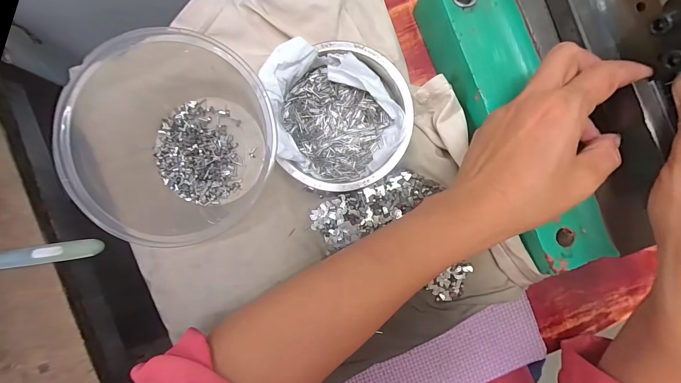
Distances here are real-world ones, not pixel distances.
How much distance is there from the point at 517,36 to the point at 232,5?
0.784 ft

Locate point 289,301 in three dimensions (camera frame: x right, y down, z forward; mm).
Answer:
(-31, 67, 193)

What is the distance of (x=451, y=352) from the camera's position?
0.943 ft

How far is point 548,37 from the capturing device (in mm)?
235

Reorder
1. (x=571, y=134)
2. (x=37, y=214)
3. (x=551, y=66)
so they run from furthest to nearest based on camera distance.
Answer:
(x=37, y=214) > (x=551, y=66) > (x=571, y=134)

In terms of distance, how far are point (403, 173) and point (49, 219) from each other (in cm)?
30.0

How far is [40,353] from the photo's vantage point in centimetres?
23.8

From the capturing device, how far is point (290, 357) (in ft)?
0.576

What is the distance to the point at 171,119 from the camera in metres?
0.279

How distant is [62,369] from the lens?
9.45 inches

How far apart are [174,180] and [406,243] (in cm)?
21.3

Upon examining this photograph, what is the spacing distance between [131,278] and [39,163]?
0.124 meters

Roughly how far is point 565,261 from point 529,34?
175mm

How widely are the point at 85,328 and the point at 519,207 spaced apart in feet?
1.049

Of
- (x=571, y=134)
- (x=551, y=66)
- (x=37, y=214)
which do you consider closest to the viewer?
(x=571, y=134)

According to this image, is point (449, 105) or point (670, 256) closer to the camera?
point (670, 256)

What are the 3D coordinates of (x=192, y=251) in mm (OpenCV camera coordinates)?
(-129, 52, 276)

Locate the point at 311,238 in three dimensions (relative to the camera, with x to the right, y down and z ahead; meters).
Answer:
(-0.026, 0.042, 0.280)

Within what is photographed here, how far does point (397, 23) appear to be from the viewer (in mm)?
299

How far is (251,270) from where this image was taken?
0.277 metres

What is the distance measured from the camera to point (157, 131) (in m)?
0.278

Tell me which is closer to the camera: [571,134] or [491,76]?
[571,134]

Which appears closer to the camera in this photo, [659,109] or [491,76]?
[659,109]
